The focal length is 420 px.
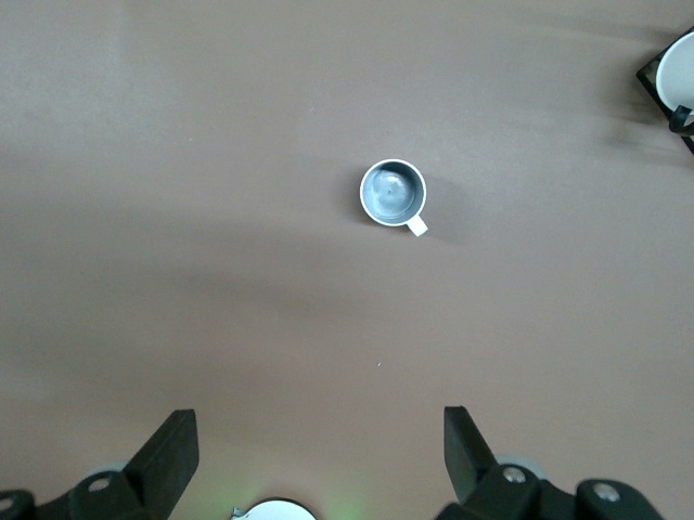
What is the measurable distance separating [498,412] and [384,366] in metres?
0.20

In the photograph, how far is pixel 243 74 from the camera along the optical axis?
60.7 centimetres

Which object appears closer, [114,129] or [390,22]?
[390,22]

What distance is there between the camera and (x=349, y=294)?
654 mm

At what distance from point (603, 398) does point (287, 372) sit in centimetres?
50.2

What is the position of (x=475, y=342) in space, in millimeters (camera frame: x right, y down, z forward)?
(196, 127, 653)

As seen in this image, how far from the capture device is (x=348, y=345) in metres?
0.67

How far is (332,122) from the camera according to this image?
2.004 feet

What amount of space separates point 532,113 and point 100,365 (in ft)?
2.61

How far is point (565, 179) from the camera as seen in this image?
1.970 feet

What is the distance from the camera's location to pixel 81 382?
71.8cm

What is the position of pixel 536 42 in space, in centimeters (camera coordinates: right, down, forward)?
(25.6, -30.1, 57.1)

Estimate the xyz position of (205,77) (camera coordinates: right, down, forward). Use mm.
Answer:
(-212, -271, 612)

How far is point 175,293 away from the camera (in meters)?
0.68

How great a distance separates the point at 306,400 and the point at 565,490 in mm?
453

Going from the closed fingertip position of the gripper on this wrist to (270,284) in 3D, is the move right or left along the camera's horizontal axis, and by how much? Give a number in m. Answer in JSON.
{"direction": "left", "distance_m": 0.114}

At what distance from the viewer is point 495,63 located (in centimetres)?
58.0

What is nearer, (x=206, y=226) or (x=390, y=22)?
(x=390, y=22)

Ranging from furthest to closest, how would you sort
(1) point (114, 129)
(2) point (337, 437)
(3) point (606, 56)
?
(2) point (337, 437) → (1) point (114, 129) → (3) point (606, 56)

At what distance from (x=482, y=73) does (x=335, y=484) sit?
0.69m

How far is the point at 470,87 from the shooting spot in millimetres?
588

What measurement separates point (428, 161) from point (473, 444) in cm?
53.6

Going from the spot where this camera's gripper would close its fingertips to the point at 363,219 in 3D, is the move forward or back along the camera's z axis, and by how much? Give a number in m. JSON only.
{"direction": "forward", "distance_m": 0.469}

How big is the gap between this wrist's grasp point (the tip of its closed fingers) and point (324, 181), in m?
0.50

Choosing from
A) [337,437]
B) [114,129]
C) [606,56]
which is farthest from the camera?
[337,437]

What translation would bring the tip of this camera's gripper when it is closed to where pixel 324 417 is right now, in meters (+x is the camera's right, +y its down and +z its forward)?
(-0.031, 0.199, 0.531)
